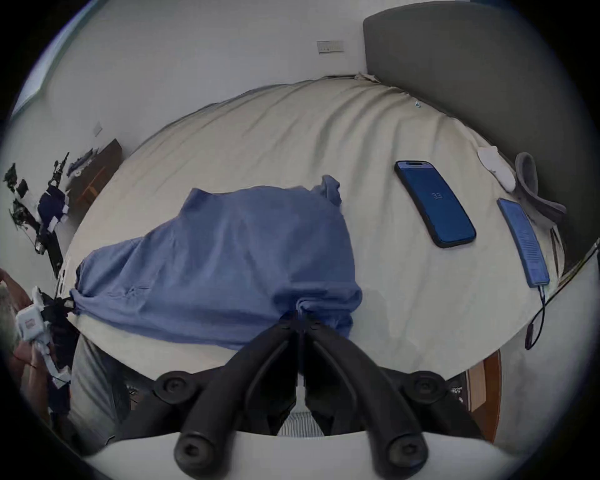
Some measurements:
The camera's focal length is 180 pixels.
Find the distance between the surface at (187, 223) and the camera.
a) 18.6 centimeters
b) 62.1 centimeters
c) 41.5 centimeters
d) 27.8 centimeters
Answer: a) 18.6 centimeters
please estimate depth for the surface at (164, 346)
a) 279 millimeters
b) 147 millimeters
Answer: b) 147 millimeters
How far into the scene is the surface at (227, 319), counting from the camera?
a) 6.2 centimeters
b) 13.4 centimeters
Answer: b) 13.4 centimeters
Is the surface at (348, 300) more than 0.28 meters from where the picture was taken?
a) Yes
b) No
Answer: b) No
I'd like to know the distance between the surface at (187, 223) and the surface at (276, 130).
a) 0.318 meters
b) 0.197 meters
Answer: a) 0.318 meters
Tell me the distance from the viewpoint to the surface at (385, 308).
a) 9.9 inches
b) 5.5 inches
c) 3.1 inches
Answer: b) 5.5 inches
